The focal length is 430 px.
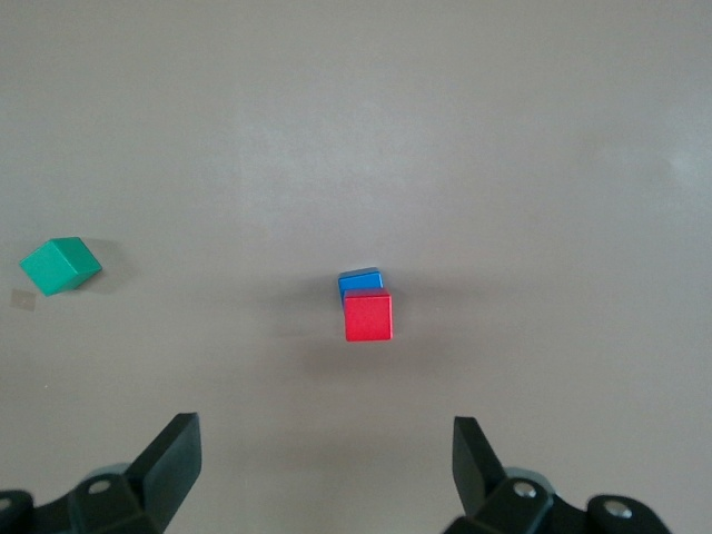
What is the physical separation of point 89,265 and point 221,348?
18.7 cm

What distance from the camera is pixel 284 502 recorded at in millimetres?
585

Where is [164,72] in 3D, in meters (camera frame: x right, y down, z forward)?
(-0.232, -0.234, 0.510)

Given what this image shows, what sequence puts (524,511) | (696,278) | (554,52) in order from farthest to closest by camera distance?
(696,278)
(554,52)
(524,511)

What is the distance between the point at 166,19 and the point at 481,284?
498 millimetres

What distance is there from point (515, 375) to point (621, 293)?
0.17 metres

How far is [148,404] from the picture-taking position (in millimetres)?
561

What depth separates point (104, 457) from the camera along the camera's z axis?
0.57 m

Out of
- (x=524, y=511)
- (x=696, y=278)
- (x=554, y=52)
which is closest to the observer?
(x=524, y=511)

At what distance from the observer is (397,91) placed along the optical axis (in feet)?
1.70

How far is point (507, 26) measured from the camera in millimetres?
513

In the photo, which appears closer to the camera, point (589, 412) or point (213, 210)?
point (213, 210)

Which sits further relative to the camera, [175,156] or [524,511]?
[175,156]

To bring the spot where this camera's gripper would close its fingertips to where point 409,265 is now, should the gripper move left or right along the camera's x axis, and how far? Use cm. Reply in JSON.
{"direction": "right", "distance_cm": 7.5}

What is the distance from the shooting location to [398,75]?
0.52 meters

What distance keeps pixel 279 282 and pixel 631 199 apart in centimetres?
45.9

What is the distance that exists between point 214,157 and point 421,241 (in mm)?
275

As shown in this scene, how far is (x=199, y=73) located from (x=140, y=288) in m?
0.27

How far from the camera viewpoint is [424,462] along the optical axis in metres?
0.58

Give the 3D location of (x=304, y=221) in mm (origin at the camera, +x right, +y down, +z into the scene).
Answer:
(-68, -58, 536)

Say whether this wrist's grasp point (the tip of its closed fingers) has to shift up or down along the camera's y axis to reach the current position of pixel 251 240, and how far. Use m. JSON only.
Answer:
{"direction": "up", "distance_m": 0.095}

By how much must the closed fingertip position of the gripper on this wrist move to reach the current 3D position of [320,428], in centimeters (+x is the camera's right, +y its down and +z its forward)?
(-4.0, 15.3, 40.8)

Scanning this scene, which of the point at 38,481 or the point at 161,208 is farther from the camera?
the point at 38,481

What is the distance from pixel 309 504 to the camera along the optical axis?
1.922 ft

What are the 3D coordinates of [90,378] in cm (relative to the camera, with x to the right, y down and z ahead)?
(-34.9, 14.3, 55.5)

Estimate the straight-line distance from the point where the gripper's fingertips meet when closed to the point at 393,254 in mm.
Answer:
392

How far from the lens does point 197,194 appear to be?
0.53 meters
